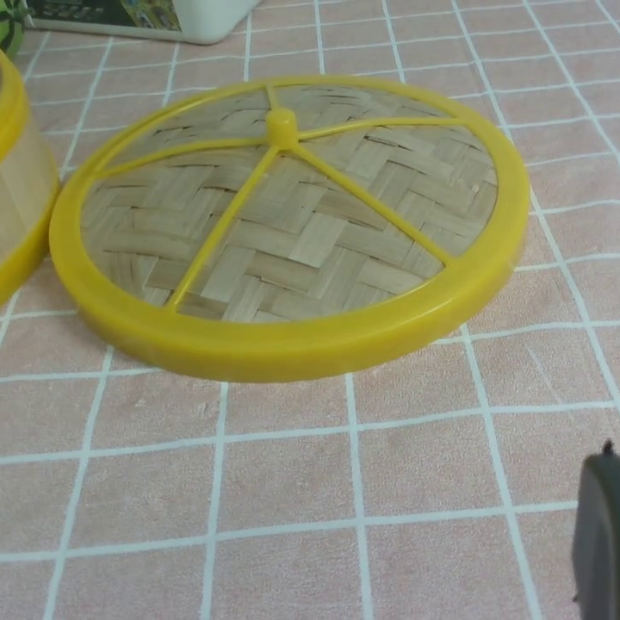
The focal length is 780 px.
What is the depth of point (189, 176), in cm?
36.4
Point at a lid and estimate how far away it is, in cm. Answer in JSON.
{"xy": [291, 222], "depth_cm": 33.4}
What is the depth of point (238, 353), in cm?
29.6
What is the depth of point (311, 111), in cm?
39.3
